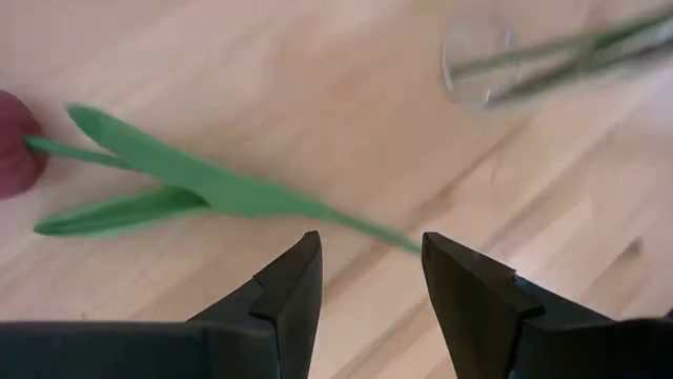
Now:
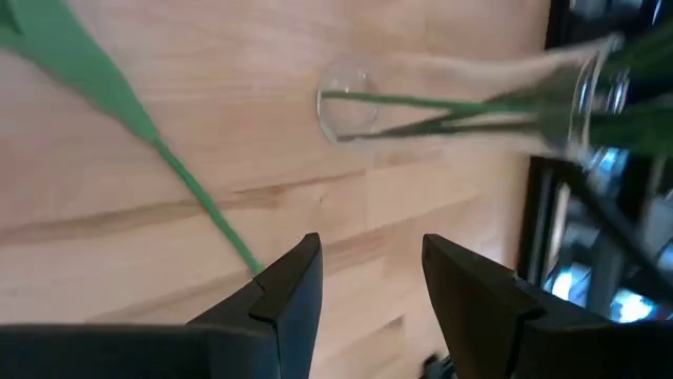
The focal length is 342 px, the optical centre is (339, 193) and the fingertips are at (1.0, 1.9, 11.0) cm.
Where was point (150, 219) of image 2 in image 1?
[356, 272]
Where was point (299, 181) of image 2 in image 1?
[463, 171]
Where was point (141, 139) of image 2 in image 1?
[322, 218]
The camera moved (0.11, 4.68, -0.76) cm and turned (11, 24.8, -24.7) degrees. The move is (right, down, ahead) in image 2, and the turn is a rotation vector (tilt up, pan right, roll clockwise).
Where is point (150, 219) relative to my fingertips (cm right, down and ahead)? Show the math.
Same point in image 1: (356, 272)
Lens distortion: small
Corrected for the turn = (356, 272) rotated by (-11, -24.8, 24.7) degrees = (143, 321)
Shift in y = 321 - 219 = 102 px
Pixels from centre = 321 - 193 = 128 px
Depth = (focal length * move down - pixels from centre * move ahead) / shift = (342 * 4.68 - 128 * (-0.76)) / 102 = (1600.56 - (-97.28)) / 102 = 1697.84 / 102 = 16.6 cm
Right of the camera = (x - centre x) * depth / focal length = (150 - 339) * 16.6 / 342 = -9.2 cm
Down from the camera = (y - centre y) * depth / focal length = (219 - 193) * 16.6 / 342 = 1.3 cm
Offset = (right, down, depth) - fingertips = (-9.2, 1.3, 16.6) - (1.0, 1.9, 11.0) = (-10.2, -0.6, 5.6) cm
Would closing now pinch that exact spot? no
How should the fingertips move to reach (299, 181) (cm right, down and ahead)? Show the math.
Same point in image 1: (463, 171)
Lens distortion: small
Corrected for the turn = (463, 171) rotated by (-11, -24.8, 24.7) degrees = (298, 256)
Shift in y = 256 - 181 = 75 px
Pixels from centre = 256 - 193 = 63 px
Depth = (focal length * move down - pixels from centre * move ahead) / shift = (342 * 4.68 - 63 * (-0.76)) / 75 = (1600.56 - (-47.88)) / 75 = 1648.44 / 75 = 22.0 cm
Right of the camera = (x - centre x) * depth / focal length = (299 - 339) * 22.0 / 342 = -2.6 cm
Down from the camera = (y - centre y) * depth / focal length = (181 - 193) * 22.0 / 342 = -0.8 cm
Offset = (right, down, depth) - fingertips = (-2.6, -0.8, 22.0) - (1.0, 1.9, 11.0) = (-3.6, -2.7, 11.0) cm
Would closing now pinch that exact spot? no
